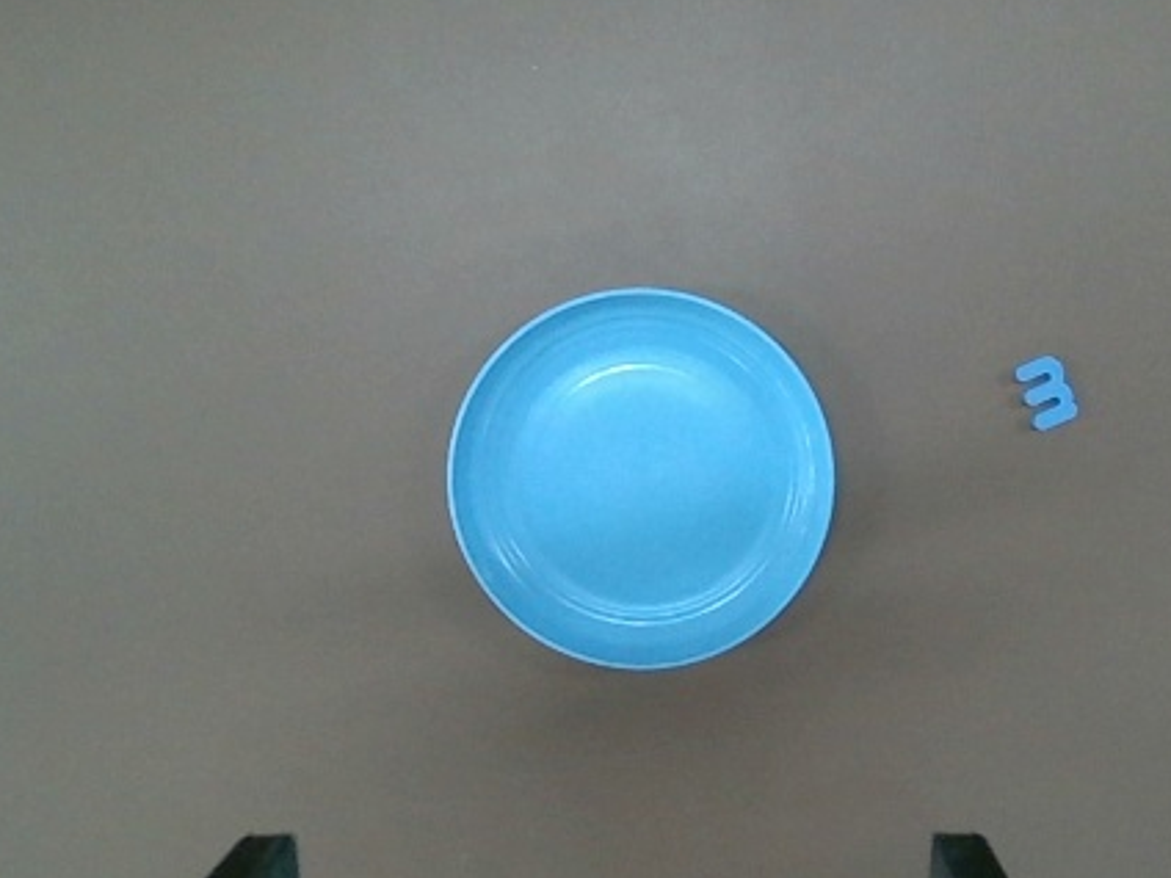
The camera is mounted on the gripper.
Query: What's the minimum gripper opening that fits around the blue plate at (642, 470)? Use cm. A rough figure will do.
Result: 20
Query: Camera-to-blue plate at (642, 470) range? Use cm. A rough figure will do.
Result: 57
